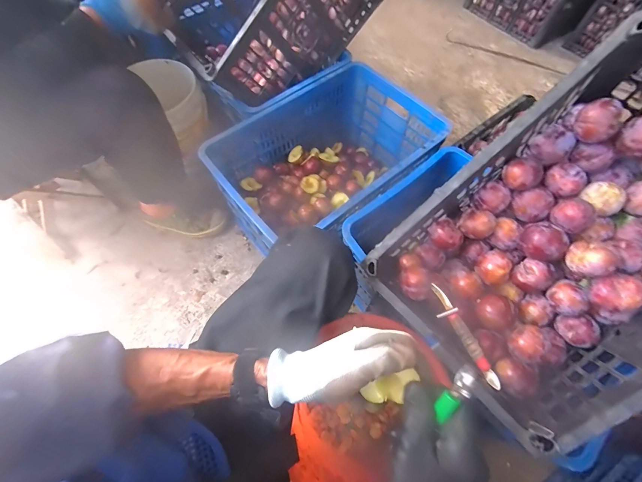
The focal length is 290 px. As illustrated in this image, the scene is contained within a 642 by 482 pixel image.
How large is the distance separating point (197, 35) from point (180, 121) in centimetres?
37.0

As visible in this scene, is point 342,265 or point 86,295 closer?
point 342,265

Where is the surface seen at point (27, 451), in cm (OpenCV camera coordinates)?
(-19.9, 14.2, 19.5)

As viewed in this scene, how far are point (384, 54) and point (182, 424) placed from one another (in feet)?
5.504

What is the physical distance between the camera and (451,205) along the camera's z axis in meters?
0.535

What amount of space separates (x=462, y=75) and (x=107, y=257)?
1666 mm

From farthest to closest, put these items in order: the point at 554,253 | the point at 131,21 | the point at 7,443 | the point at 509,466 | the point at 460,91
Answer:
the point at 460,91 → the point at 509,466 → the point at 131,21 → the point at 554,253 → the point at 7,443

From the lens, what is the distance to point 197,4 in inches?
37.63

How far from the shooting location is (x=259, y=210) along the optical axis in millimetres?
791

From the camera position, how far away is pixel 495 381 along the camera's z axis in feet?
1.478

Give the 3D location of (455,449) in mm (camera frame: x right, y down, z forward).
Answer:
(117, 180, 249)

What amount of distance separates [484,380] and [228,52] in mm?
855

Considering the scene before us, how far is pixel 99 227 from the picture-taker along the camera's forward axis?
946 mm

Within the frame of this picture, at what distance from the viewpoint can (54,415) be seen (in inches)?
8.57

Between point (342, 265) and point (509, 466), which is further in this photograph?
point (509, 466)

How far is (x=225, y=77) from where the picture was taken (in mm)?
716

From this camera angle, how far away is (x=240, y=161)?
812 millimetres

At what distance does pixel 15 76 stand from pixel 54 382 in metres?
0.617

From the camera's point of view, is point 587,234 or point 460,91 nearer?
point 587,234

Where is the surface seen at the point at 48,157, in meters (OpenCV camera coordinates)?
(-0.622, -0.192, 0.657)

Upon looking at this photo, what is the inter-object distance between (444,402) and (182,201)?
0.912m

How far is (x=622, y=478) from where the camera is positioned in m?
0.578

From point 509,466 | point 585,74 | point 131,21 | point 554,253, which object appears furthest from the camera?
point 509,466
